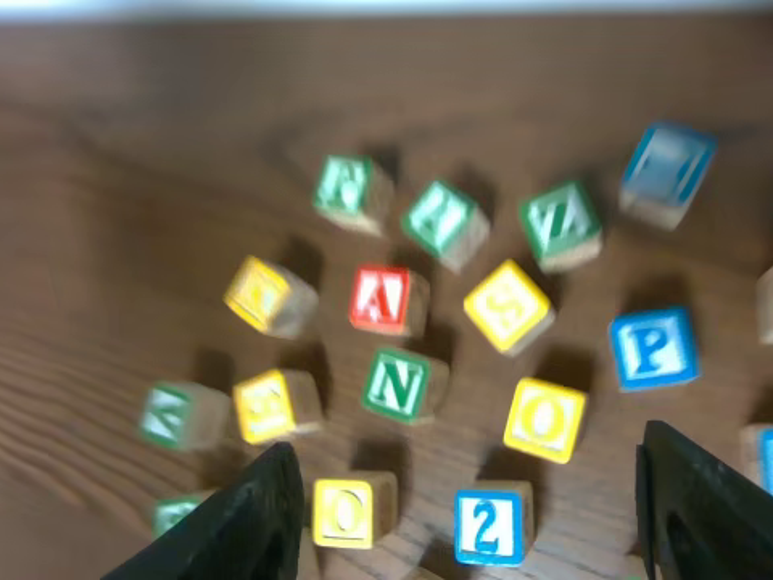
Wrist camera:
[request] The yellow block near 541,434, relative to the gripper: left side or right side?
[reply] right
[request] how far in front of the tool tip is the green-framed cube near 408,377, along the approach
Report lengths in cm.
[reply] 13.6 centimetres
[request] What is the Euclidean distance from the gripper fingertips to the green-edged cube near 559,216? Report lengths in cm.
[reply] 16.8 centimetres
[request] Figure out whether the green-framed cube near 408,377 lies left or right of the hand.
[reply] left
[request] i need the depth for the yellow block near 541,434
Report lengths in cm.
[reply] 22.5 centimetres
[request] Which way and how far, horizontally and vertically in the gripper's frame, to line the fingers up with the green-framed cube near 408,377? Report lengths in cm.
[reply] left by 2.3 centimetres; down by 7.1 centimetres
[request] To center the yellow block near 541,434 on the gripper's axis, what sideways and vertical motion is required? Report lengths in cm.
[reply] right by 3.7 centimetres; down by 8.0 centimetres
